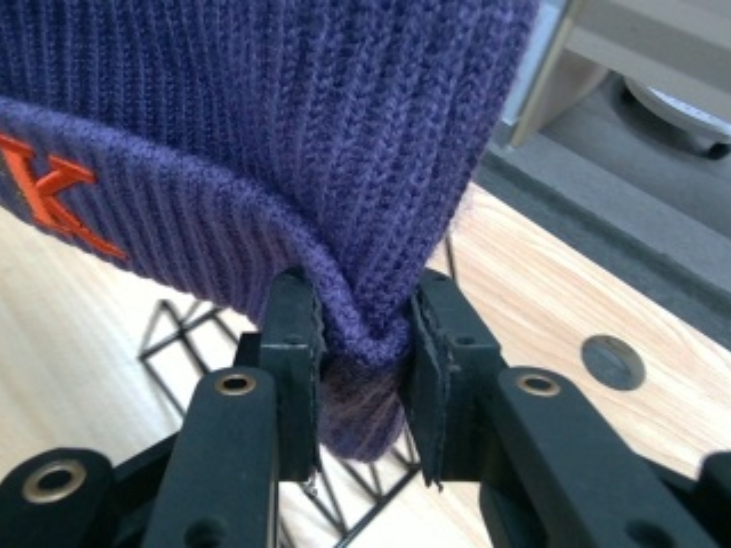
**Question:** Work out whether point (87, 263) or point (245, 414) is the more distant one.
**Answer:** point (87, 263)

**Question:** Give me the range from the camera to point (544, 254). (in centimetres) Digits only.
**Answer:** 47.5

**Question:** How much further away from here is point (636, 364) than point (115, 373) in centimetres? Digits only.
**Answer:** 7.0

